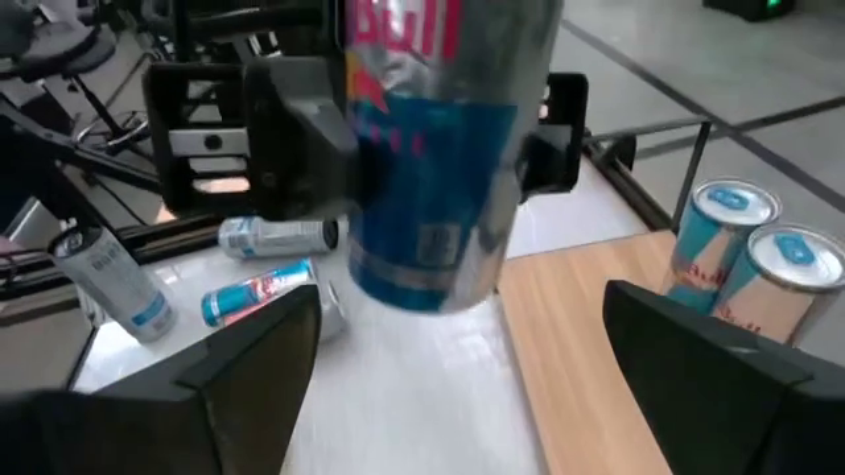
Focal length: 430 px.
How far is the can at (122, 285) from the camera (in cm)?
47.8
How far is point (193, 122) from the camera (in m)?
0.159
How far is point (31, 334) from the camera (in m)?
1.877
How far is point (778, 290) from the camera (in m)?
0.254
